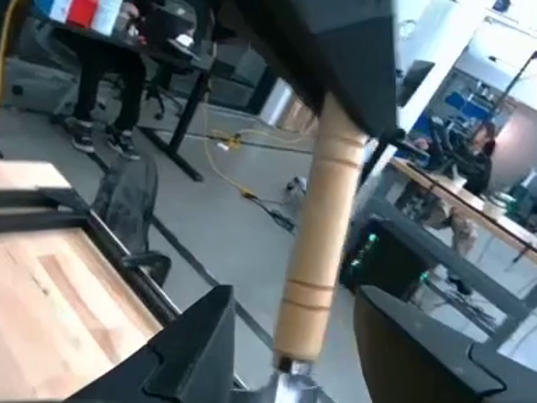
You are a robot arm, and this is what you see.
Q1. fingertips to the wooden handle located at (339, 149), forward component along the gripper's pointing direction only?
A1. 5.7 cm ahead.

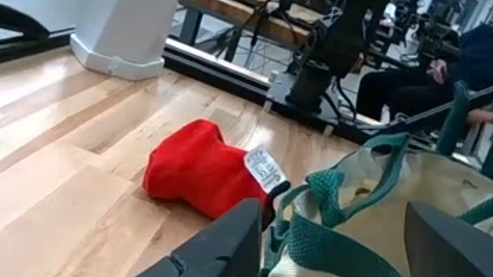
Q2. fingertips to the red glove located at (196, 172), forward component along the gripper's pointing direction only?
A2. 26.8 cm ahead.

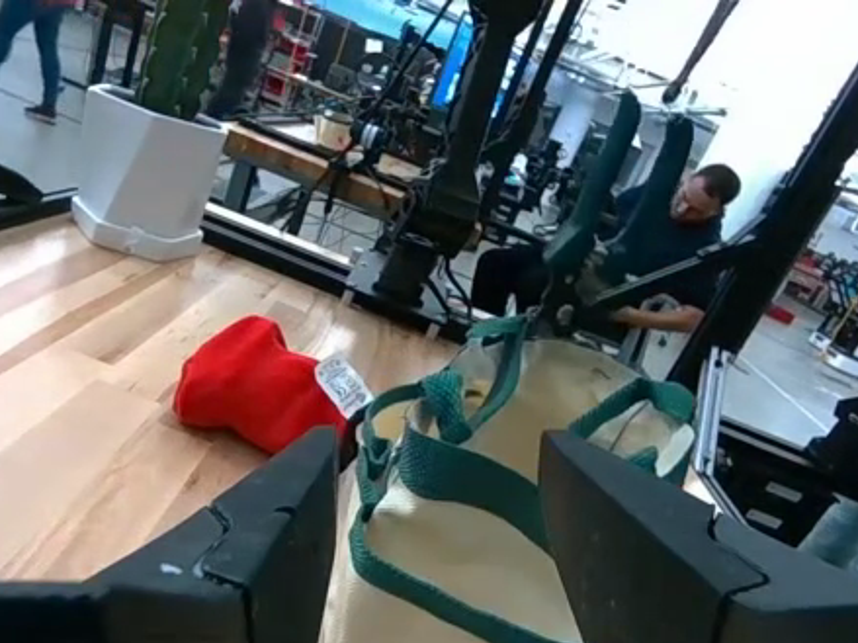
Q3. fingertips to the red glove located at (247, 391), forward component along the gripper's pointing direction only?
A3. 26.8 cm ahead.

